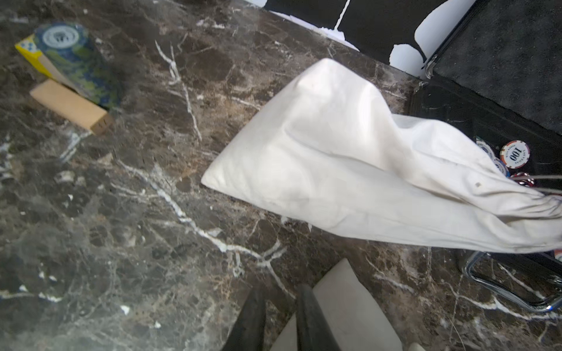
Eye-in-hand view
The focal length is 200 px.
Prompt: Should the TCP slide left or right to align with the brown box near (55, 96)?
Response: Left, I think.

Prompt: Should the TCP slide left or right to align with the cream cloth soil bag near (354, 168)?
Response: Right, I think.

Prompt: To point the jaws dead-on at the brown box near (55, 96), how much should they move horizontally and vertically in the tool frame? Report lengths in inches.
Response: The in-plane displacement from the gripper axis to the brown box near (55, 96) amounts to 9.4 inches left and 2.7 inches up.

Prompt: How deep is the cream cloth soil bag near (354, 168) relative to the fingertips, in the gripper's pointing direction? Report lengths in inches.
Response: Still 2.9 inches.

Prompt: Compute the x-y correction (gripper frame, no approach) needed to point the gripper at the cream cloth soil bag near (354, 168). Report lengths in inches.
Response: The gripper should go 2.2 inches right and 1.2 inches up.

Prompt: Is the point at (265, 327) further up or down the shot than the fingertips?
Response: The point at (265, 327) is further down in the shot.

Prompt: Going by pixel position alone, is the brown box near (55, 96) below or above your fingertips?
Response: The brown box near (55, 96) appears above the fingertips in the shot.

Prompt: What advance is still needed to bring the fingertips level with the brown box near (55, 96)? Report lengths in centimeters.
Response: Close to 16.0 centimeters.

